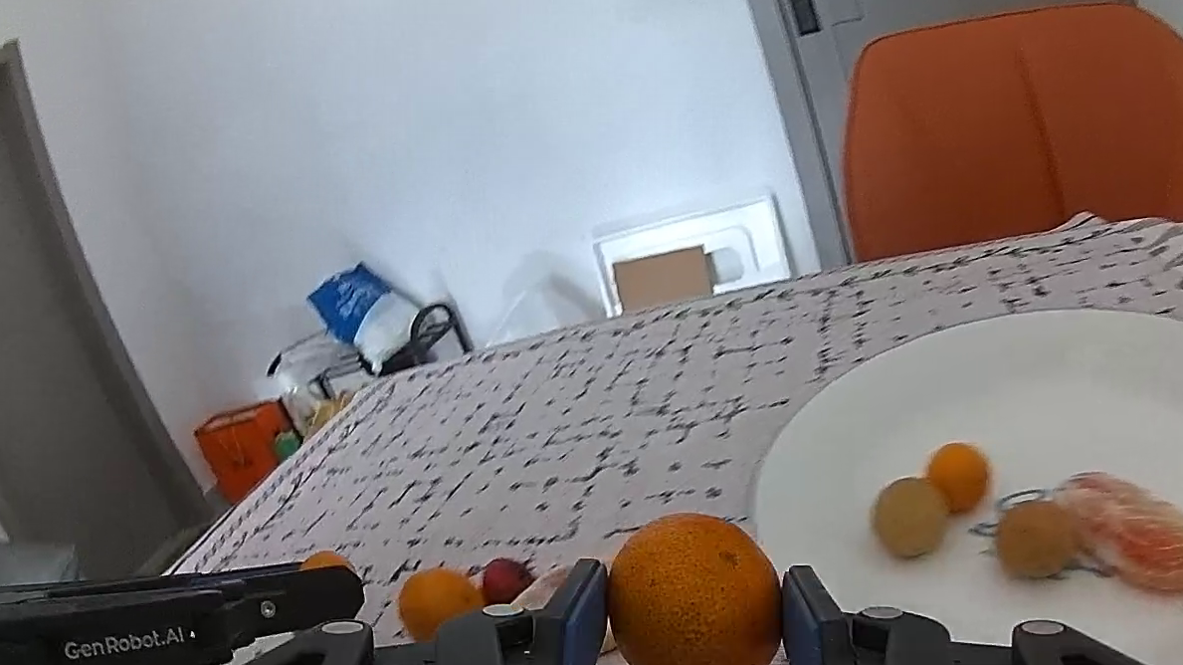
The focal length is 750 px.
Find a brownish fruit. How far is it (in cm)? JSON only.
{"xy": [906, 514], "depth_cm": 24.1}
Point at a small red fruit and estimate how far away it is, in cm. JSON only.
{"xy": [508, 576], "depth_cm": 28.4}
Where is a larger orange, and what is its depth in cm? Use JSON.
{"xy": [690, 598], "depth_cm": 12.4}
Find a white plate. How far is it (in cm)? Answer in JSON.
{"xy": [1172, 405], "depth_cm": 24.8}
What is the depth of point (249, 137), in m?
1.860
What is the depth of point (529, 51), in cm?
164.4
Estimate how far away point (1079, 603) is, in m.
0.203
